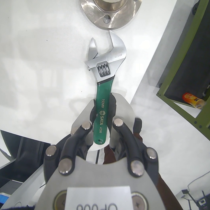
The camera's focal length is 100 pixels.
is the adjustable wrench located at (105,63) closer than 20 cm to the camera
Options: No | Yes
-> Yes
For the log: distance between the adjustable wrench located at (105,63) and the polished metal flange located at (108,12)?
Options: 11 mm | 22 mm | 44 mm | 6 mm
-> 44 mm
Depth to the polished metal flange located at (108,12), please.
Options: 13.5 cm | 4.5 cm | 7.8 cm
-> 7.8 cm
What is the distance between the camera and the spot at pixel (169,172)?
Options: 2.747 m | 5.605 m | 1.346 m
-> 1.346 m
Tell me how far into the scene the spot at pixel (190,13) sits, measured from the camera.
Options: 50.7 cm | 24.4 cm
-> 50.7 cm
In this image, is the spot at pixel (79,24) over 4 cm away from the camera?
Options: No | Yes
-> Yes
